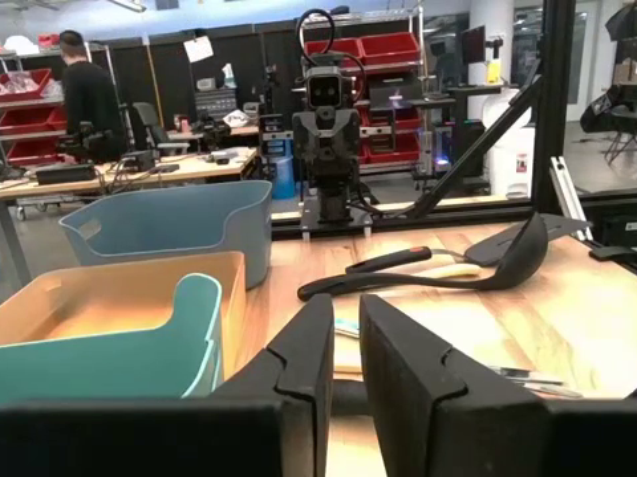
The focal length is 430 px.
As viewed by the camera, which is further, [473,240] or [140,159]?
[140,159]

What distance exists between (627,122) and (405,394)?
3.069ft

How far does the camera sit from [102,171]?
7.498 ft

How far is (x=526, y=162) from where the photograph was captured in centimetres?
380.7

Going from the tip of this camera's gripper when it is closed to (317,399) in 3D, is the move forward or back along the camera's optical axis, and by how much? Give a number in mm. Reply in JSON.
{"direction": "back", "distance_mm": 43}

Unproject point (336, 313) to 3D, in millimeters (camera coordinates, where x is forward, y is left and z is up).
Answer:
(500, -20, -87)

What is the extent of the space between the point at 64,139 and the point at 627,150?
540.7 centimetres

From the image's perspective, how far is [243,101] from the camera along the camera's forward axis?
16.555 feet

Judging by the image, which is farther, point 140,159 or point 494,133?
point 140,159

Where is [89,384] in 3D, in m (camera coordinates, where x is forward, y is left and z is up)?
(0.346, 0.189, -0.121)

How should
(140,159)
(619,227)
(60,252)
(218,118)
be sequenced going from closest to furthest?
(619,227) → (140,159) → (60,252) → (218,118)

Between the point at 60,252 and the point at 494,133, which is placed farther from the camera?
the point at 60,252

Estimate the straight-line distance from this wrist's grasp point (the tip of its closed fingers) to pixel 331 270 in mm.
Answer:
516

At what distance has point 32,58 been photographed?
4.66m

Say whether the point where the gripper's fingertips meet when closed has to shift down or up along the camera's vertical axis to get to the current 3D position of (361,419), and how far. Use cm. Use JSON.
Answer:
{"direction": "down", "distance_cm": 12.5}

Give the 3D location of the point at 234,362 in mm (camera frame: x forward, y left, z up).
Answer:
(411, 82, -120)

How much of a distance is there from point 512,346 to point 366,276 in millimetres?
187

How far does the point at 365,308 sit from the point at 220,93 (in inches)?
208.05

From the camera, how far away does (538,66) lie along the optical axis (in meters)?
0.69

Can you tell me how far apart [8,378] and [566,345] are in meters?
0.50

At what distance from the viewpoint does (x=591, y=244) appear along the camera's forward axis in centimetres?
63.2

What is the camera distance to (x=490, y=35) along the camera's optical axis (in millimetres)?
4100

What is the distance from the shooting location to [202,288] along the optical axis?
12.17 inches

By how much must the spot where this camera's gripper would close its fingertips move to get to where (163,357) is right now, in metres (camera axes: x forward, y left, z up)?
(0.223, 0.129, -0.073)

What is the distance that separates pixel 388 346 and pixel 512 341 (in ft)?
1.30

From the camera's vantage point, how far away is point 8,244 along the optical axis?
2.56 metres

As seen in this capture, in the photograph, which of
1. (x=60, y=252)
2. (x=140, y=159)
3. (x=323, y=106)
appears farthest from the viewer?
(x=60, y=252)
